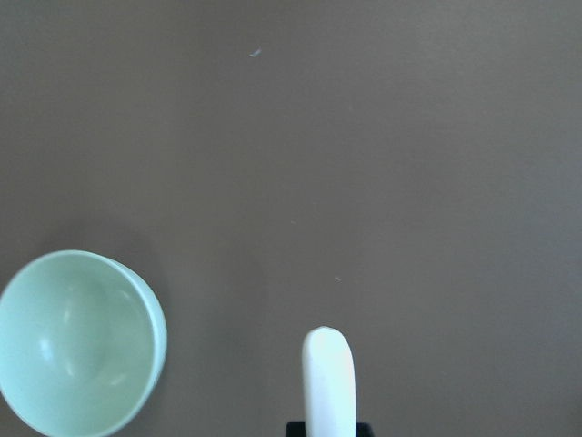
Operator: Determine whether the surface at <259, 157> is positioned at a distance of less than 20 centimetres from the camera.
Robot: no
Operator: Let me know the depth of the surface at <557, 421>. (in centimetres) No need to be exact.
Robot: 30 centimetres
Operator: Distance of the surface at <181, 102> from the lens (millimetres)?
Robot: 359 millimetres
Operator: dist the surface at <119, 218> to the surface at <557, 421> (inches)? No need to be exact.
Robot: 15 inches
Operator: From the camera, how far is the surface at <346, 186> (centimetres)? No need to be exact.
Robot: 33 centimetres
